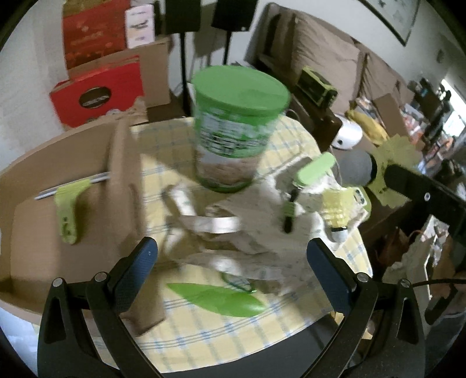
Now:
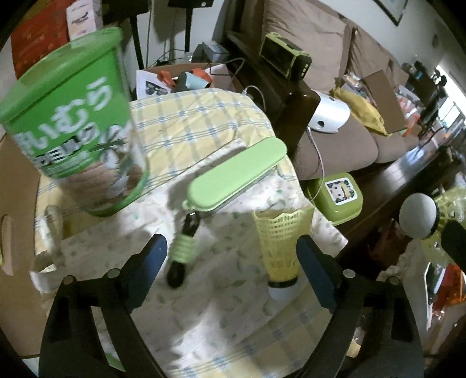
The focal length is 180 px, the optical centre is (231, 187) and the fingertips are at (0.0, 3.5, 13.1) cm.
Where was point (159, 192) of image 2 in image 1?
[270, 178]
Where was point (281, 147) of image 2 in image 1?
[333, 159]
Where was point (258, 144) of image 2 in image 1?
[323, 156]
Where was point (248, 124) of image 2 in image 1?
[306, 142]
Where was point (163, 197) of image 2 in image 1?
[273, 182]
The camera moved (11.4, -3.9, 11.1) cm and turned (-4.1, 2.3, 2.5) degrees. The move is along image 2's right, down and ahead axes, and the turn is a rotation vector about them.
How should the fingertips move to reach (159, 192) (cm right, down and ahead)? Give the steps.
In image 1: (270, 178)
Lens distortion: small
Corrected for the turn = (270, 178) rotated by (4.1, -2.3, -2.5) degrees = (262, 164)
Parallax in x = 262 − 159 = 103 px
Pixels from centre = 262 − 231 = 31 px
Depth = (focal length × move right − pixels from centre × move ahead) / parallax = (180 × 11.4 − 31 × 11.1) / 103 = (2052 − 344.1) / 103 = 1707.9 / 103 = 16.6 cm
Right of the camera ≈ -7.1 cm
Down from the camera ≈ 0.5 cm
From the fingertips = (right, down, depth) − fingertips = (-7.1, 0.5, 16.6) − (0.0, 3.5, 13.1) = (-7.1, -3.0, 3.5) cm
Would closing now pinch that exact spot? no
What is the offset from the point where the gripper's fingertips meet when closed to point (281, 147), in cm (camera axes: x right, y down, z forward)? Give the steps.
In image 1: (333, 159)
Lens distortion: too large to triangulate
Depth ≈ 16.7 cm
Right of the camera ≈ 4.9 cm
Down from the camera ≈ -3.9 cm
From the fingertips = (right, down, depth) − fingertips = (4.9, -3.9, 16.7) − (0.0, 3.5, 13.1) = (4.9, -7.4, 3.6) cm
Would closing now pinch that exact spot? no
